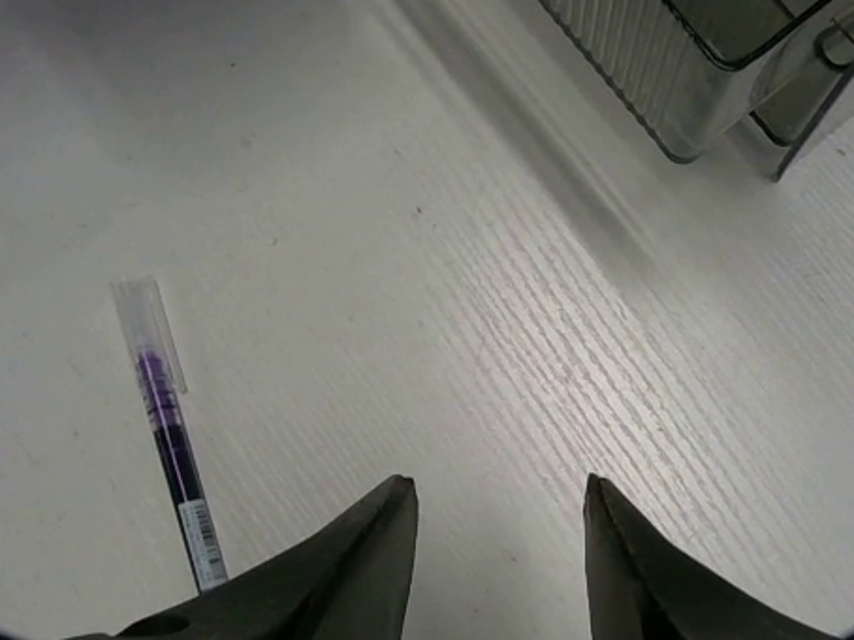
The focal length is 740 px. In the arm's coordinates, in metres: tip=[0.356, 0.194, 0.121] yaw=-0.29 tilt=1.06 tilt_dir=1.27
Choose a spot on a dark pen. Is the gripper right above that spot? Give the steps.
Dark pen: pixel (173, 450)
Where the gripper would land: (508, 516)
Offset right in the picture ~ -0.114 m
Offset up in the picture ~ 0.021 m
Picture right, in the arm's axes = (cos(yaw), sin(yaw)) = (cos(-0.29), sin(-0.29)) = (0.958, -0.286)
Picture up, in the arm's axes = (-sin(yaw), cos(yaw)) = (0.286, 0.958)
Move = offset right * picture right + offset up * picture up = -0.114 * (0.958, -0.286) + 0.021 * (0.286, 0.958) = (-0.103, 0.053) m
New position = tip + move = (0.356, 0.194) + (-0.103, 0.053) = (0.253, 0.247) m
Distance to move = sqrt((-0.103)**2 + 0.053**2) = 0.116 m
Lined up (within 0.02 m)? 0.116 >= 0.02, so no
